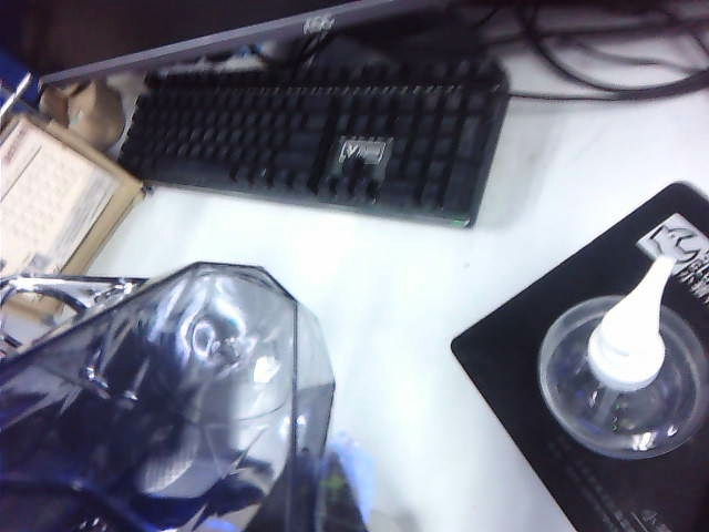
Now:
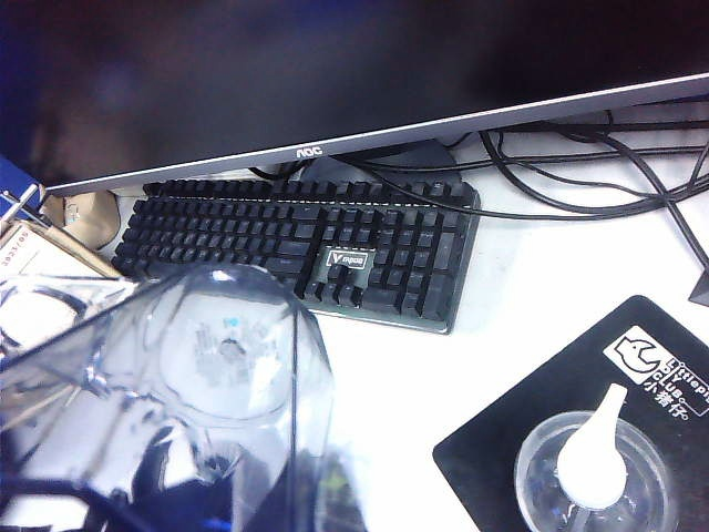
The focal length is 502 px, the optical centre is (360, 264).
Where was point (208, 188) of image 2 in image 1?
[212, 81]
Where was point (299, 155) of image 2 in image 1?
[308, 26]
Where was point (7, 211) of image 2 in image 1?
[4, 102]
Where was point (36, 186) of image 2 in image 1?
[31, 76]
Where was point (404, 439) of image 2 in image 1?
[422, 333]
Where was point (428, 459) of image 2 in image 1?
[446, 351]
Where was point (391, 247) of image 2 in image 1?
[410, 135]
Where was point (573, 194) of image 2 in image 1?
[614, 73]
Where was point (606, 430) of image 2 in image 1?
[651, 305]
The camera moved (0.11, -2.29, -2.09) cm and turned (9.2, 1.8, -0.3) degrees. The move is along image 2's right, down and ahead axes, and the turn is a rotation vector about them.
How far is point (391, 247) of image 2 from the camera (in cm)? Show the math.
Same point in image 1: (410, 135)
Lens distortion: small
With the camera's turn undone = (410, 135) rotated by (-9.2, -1.8, 0.3) degrees = (393, 219)
Shift in y = 219 - 247 = -28 px
Pixels from centre = 219 - 264 = -45 px
Depth = (focal length * move down - pixels from centre * move ahead) / shift = (502 * (-2.29) - (-45) * (-2.09)) / (-28) = (-1149.58 - 94.05) / (-28) = -1243.63 / (-28) = 44.4 cm
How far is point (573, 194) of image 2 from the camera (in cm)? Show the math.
Same point in image 1: (614, 73)
Lens distortion: small
With the camera's turn undone = (614, 73) rotated by (-9.2, -1.8, 0.3) degrees = (584, 164)
Shift in y = 164 - 194 = -30 px
Pixels from centre = 164 - 264 = -100 px
Depth = (focal length * move down - pixels from centre * move ahead) / shift = (502 * (-2.29) - (-100) * (-2.09)) / (-30) = (-1149.58 - 209) / (-30) = -1358.58 / (-30) = 45.3 cm
